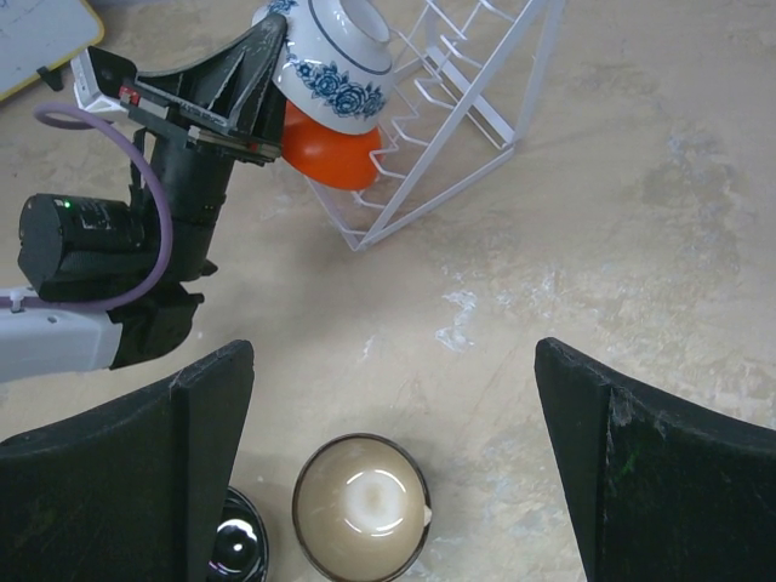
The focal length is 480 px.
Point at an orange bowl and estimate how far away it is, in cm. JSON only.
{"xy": [332, 158], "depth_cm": 39.8}
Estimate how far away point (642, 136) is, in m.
0.462
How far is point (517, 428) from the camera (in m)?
0.416
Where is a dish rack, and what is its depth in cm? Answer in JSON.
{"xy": [440, 60], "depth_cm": 53.2}
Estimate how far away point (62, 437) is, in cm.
7.9
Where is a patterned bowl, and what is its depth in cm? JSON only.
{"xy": [335, 66], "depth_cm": 32.3}
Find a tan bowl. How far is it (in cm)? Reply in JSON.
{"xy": [361, 502], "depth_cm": 41.9}
